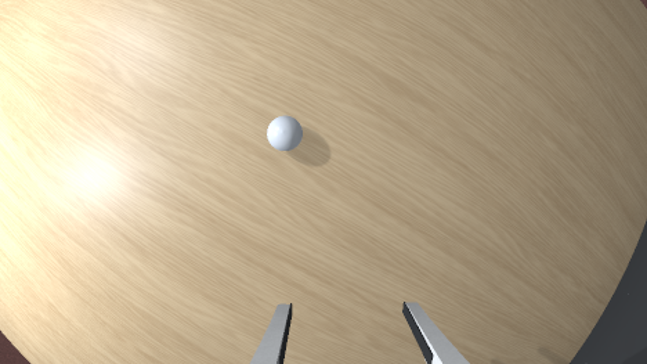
Is the distance from the camera to the ball at (285,133) smaller than the distance from the camera to the point at (328,303)? Return a boolean. -> True
What's the camera depth reading for the point at (570,226)? -> Around 23.9 centimetres.
How far from the camera would you say the point at (249,47) is? -> Around 22.5 centimetres.
How far away from the viewer does the point at (560,92) sit? -> Around 22.9 centimetres.
How far off is the point at (190,151) from whoever took this picture? -> Around 23.1 centimetres.
distance from camera to the point at (604,217)? -> Around 23.9 centimetres.
